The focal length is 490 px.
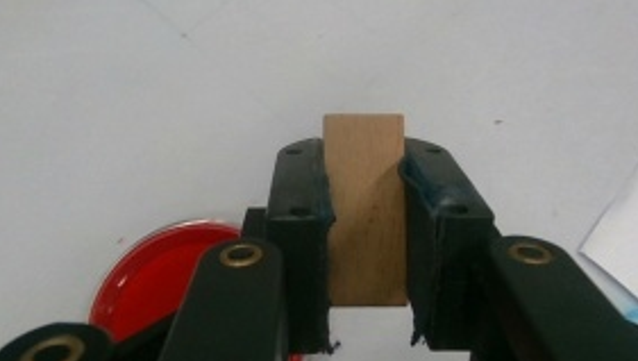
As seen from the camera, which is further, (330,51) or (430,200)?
(330,51)

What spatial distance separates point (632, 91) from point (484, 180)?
7.9 centimetres

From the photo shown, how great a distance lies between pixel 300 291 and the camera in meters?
0.083

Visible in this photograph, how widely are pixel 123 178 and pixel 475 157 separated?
145mm

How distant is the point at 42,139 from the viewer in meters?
0.213

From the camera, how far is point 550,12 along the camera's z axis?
0.747 ft

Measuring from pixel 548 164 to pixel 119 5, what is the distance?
0.205 meters

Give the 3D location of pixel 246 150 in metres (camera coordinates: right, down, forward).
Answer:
(-0.030, -0.012, 0.208)

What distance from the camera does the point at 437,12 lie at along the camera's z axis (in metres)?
0.230

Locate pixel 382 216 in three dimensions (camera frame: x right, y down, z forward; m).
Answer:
(0.013, 0.008, 0.101)

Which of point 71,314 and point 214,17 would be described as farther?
point 214,17

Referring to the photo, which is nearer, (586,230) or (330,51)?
(586,230)

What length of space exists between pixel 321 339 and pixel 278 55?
163mm

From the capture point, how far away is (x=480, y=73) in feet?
0.713

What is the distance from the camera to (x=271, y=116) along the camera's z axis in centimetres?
21.3

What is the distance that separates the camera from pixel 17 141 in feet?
0.701

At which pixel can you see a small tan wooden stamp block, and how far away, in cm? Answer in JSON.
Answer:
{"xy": [368, 207], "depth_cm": 10.1}

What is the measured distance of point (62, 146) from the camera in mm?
212
